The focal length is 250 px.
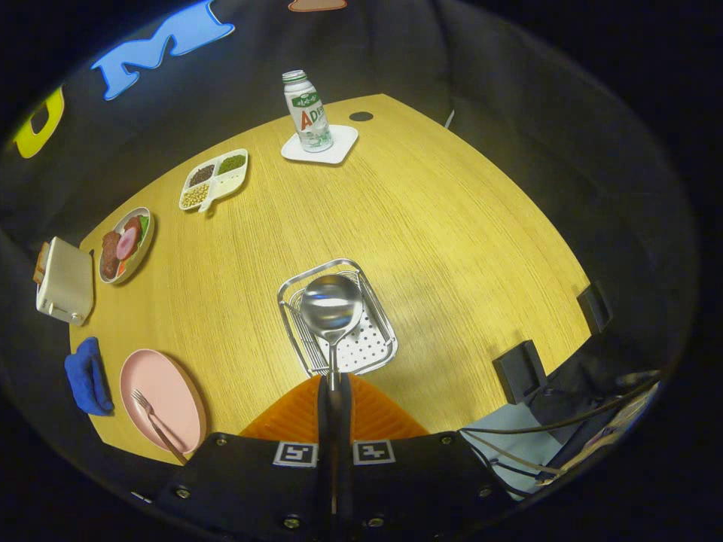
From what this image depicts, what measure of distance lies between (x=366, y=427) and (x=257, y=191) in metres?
0.44

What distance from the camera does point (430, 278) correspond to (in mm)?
289

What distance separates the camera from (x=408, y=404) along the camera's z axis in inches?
8.57

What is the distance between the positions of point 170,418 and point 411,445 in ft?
1.21

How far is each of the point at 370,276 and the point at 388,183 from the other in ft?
0.64

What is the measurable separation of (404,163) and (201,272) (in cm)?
40.6

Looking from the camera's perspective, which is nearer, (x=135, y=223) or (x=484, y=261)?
(x=484, y=261)

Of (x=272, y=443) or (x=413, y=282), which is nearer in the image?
(x=272, y=443)

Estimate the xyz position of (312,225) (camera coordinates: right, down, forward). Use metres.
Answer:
(-0.071, -0.077, 0.352)

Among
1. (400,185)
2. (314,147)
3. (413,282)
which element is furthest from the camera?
(314,147)

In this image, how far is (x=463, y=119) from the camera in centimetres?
52.1

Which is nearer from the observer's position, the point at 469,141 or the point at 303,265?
the point at 303,265

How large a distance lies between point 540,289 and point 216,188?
1.903 ft

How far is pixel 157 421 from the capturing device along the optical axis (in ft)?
0.67

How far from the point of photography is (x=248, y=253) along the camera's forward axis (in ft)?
1.11

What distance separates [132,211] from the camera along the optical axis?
407 mm

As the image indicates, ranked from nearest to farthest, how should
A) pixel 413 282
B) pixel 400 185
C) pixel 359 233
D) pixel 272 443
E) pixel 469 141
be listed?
pixel 272 443 → pixel 413 282 → pixel 359 233 → pixel 400 185 → pixel 469 141

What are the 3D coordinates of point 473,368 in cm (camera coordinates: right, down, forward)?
(12.4, 11.8, 22.9)

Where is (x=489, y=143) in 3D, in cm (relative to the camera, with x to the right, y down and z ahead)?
(32.2, -35.8, 46.8)

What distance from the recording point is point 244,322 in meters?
0.28

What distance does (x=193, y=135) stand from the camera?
1.502 ft

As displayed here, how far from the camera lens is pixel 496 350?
9.26 inches

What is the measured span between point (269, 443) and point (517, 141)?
0.61 m
